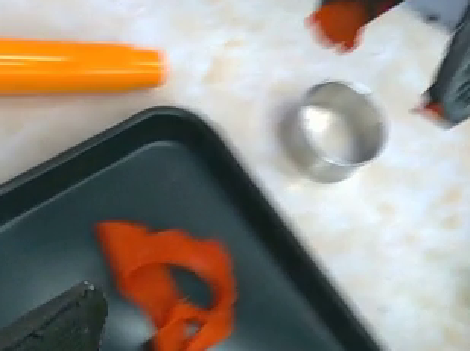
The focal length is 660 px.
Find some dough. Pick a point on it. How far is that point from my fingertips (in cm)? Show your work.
Where the fingertips would meet: at (302, 290), depth ~ 14.9 cm
Dough: at (172, 281), depth ~ 41.3 cm
Forward = object depth - fingertip depth = 41.3 - 14.9 = 26.4 cm
Right of the fingertips ~ -8.2 cm
Down from the fingertips ~ 2.9 cm
Straight-line distance = sqrt(forward**2 + right**2 + down**2) = sqrt(26.4**2 + (-8.2)**2 + 2.9**2) = 27.8 cm
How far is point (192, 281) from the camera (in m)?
0.419
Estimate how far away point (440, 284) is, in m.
0.506
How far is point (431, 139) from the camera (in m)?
0.556
